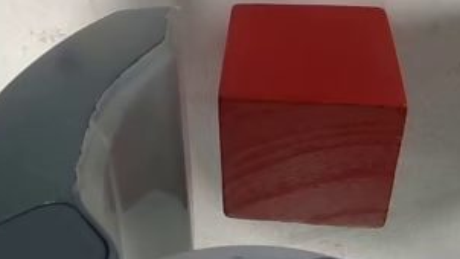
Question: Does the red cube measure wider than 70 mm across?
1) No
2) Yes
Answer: 1)

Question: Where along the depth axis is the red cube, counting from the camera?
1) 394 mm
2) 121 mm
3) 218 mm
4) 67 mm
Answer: 2)

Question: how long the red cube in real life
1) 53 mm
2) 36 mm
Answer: 1)

